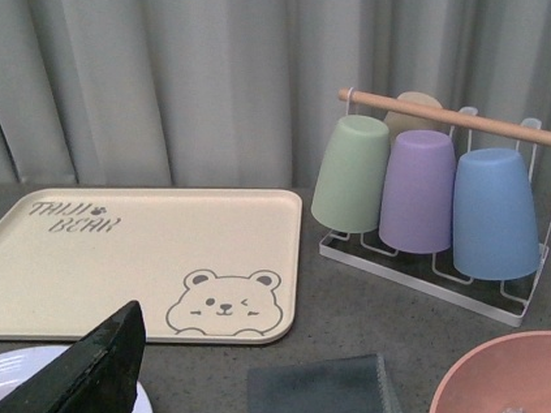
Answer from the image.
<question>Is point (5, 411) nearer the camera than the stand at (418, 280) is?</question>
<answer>yes</answer>
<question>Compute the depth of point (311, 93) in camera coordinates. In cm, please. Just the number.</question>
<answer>69.6</answer>
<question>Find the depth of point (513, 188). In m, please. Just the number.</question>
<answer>0.439</answer>
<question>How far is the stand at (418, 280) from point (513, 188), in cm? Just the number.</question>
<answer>15.4</answer>
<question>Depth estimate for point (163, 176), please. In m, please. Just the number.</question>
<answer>0.760</answer>
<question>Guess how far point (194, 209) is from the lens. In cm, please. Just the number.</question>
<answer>70.8</answer>
